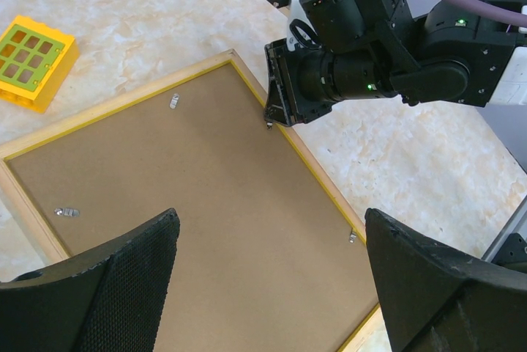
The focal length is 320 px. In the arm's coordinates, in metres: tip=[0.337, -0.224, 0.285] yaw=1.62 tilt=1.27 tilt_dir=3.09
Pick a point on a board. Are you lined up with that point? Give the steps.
Board: pixel (272, 286)
Going straight down, the gripper lands at: (204, 269)
Offset right in the picture: about 0.087 m
Offset up in the picture: about -0.018 m
Picture right, in the arm's axes = (cos(yaw), sin(yaw)) = (cos(1.62), sin(1.62)) = (-0.049, 0.999)
Picture up, in the arm's axes = (-sin(yaw), cos(yaw)) = (-0.999, -0.049)
Move = offset right * picture right + offset up * picture up = 0.087 * (-0.049, 0.999) + (-0.018) * (-0.999, -0.049) = (0.014, 0.088) m
Goal = tip + move = (0.337, -0.224) + (0.014, 0.088) = (0.351, -0.136) m
Distance to move = sqrt(0.014^2 + 0.088^2) = 0.089 m
Lined up (within 0.02 m)? 0.089 >= 0.02, so no
